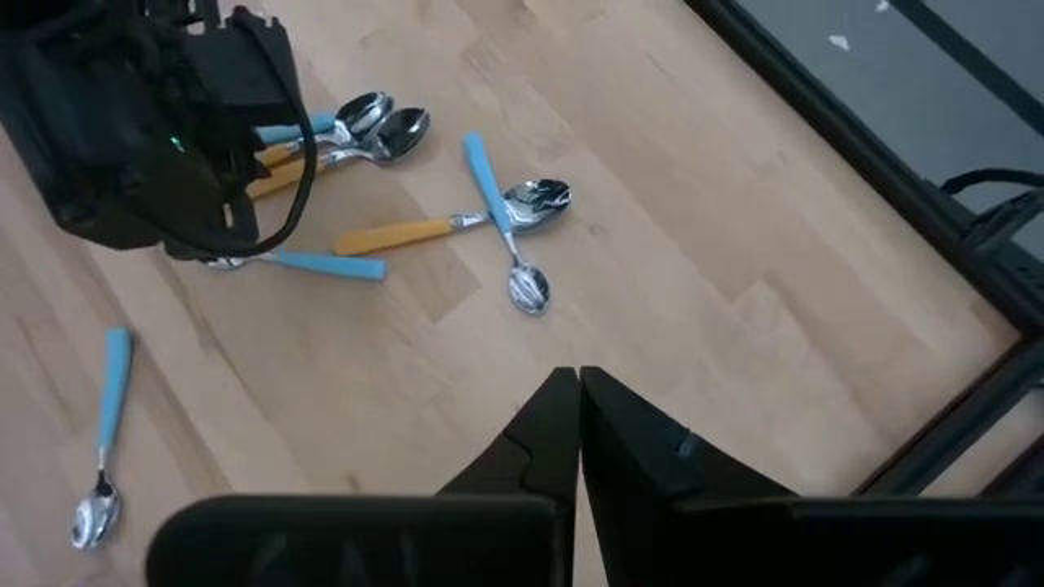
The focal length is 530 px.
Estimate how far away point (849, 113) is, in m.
0.420
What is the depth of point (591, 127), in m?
0.441
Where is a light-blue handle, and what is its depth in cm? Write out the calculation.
Pixel: (118, 335)
Edges: (109, 445), (120, 328)
Size in the image = √((120 - 109)² + (445 - 328)²) = 118 px
Physical size ≈ 8.7 cm
Depth = focal length × physical size / size in the image = 530 × 8.7 / 118 = 39.1 cm
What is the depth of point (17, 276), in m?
0.421
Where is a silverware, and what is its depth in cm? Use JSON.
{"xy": [527, 282], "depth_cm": 39.7}
